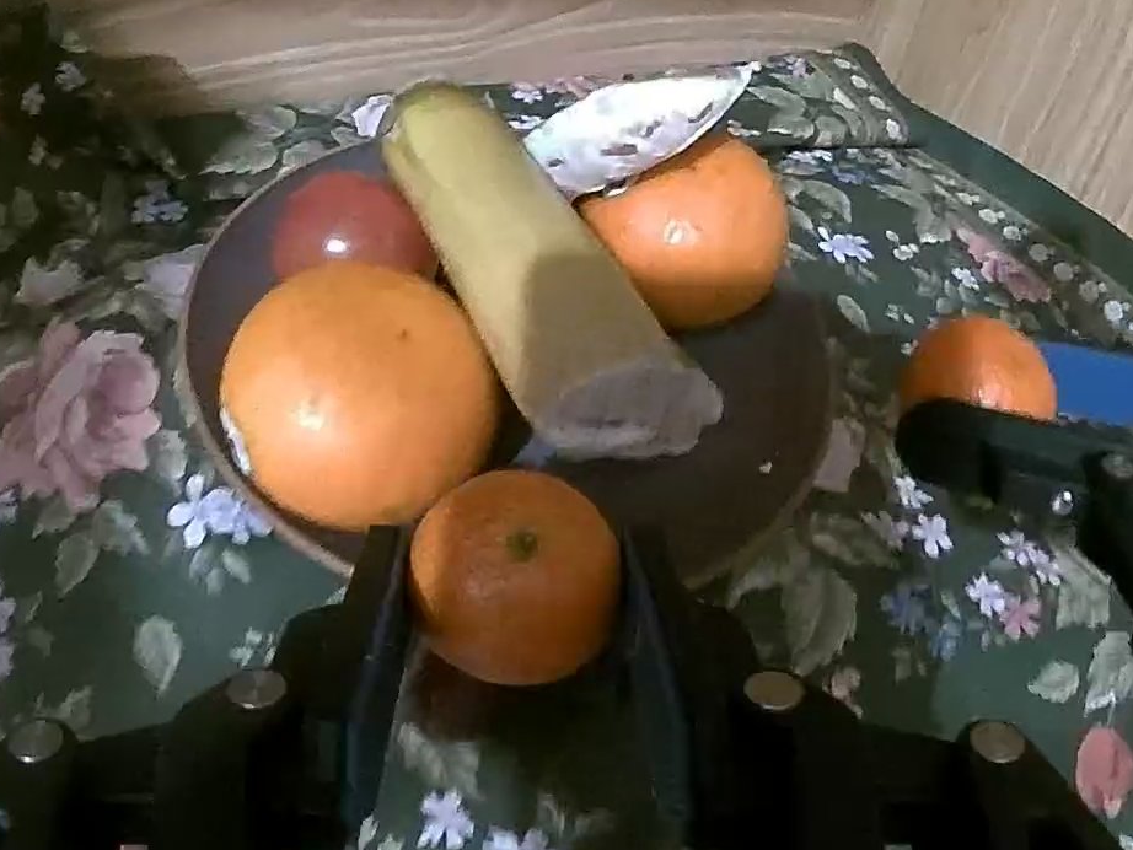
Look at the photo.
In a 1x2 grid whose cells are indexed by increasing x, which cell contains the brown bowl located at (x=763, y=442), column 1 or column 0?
column 1
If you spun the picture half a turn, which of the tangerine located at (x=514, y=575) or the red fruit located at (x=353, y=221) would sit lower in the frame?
the red fruit
